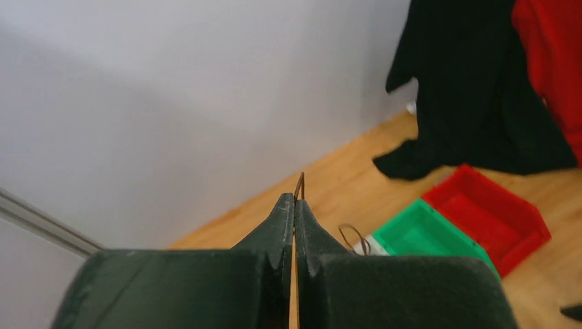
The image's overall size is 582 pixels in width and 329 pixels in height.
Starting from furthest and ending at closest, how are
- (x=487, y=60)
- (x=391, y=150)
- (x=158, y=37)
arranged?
1. (x=391, y=150)
2. (x=487, y=60)
3. (x=158, y=37)

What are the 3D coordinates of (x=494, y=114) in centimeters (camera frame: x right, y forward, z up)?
(42.5, 62.9, 11.3)

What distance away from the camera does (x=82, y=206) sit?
2.017 feet

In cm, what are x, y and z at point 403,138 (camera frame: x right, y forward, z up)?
(28.1, 77.7, 7.7)

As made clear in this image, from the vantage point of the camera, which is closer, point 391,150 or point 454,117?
point 454,117

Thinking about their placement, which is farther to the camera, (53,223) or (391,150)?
(391,150)

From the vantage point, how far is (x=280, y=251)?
0.267 ft

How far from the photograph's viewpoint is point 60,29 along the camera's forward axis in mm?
429

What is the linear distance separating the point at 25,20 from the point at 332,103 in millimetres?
564

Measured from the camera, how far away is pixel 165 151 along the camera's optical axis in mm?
617

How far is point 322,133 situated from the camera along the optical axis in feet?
2.53

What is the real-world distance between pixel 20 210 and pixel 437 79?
0.84 meters

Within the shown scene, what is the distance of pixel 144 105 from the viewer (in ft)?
1.79

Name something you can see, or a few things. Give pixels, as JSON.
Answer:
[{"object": "thin dark cable", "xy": [300, 184]}]

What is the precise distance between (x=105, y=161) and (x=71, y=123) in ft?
0.31

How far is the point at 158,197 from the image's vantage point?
0.68m

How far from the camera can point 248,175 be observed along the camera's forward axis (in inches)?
29.61

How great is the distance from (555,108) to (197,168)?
0.74m
